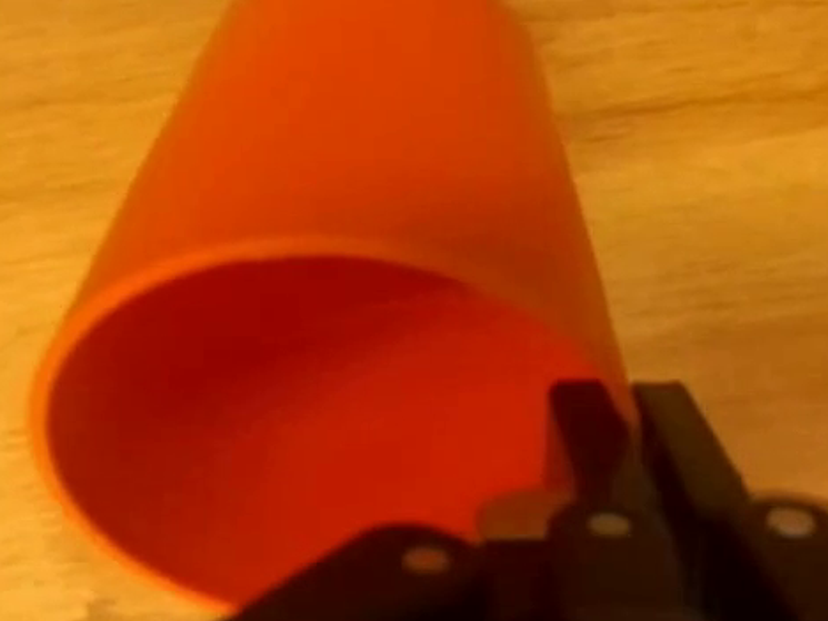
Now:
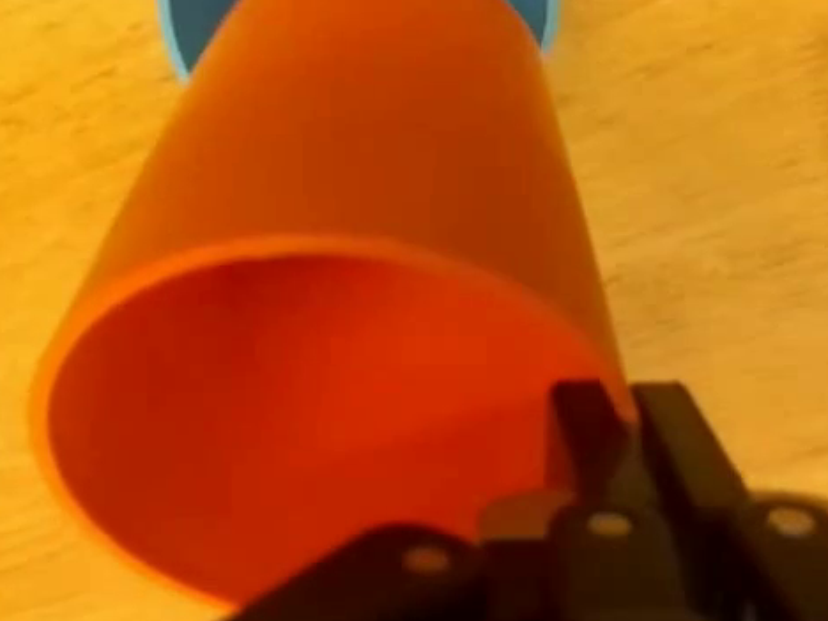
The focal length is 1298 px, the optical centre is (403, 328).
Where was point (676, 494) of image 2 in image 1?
on the gripper
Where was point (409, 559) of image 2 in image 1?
on the gripper
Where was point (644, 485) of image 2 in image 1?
on the gripper
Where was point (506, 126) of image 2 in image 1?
moved
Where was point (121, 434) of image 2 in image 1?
moved
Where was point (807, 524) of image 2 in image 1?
on the gripper
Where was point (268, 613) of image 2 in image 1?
on the gripper
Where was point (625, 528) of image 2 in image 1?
on the gripper
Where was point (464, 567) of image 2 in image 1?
on the gripper
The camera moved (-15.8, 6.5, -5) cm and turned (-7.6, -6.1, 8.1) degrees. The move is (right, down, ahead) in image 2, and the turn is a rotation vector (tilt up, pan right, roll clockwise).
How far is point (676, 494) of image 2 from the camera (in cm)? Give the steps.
Same point in image 1: it moves with the camera, so can't triangulate
Depth ~ 14.1 cm
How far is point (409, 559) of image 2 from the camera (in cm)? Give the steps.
Same point in image 1: it moves with the camera, so can't triangulate
Depth ~ 11.8 cm
